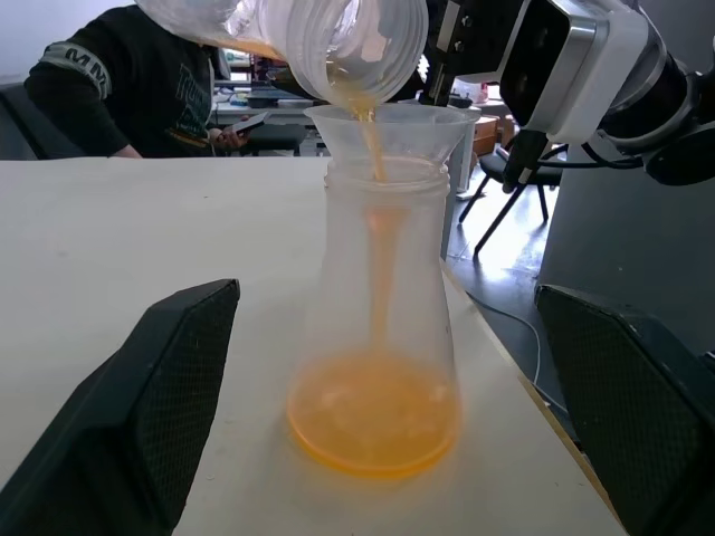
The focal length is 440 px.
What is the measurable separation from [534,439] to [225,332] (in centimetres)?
17.2

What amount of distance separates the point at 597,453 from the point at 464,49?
0.534 ft

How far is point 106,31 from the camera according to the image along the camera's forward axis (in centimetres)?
89.5

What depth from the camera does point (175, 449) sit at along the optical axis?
2.65 inches

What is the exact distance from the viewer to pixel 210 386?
81 mm

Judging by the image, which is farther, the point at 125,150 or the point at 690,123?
the point at 125,150

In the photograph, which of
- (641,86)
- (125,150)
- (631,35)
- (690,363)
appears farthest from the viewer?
(125,150)

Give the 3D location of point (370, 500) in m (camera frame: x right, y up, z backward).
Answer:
(0.005, -0.091, -0.173)

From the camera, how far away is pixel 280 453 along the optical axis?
0.19m

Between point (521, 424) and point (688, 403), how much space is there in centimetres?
16.7

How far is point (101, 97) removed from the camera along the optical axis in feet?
2.87

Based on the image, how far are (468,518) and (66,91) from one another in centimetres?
100.0

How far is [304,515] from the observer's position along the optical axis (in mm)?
167

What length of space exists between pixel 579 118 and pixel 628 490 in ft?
0.45

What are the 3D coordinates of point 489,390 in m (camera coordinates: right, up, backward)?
(0.070, -0.063, -0.234)

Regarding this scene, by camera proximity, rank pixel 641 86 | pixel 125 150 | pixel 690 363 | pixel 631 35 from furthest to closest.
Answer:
pixel 125 150
pixel 641 86
pixel 631 35
pixel 690 363

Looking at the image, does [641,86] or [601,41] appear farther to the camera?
[641,86]

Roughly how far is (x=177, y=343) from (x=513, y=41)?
17.6cm

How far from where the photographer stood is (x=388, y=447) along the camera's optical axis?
0.635ft

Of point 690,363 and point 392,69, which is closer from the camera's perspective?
point 690,363

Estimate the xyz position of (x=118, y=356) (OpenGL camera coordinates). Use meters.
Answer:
(-0.036, -0.013, -0.065)

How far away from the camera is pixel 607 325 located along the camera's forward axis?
7.6 centimetres

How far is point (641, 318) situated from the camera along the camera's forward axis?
0.07 metres
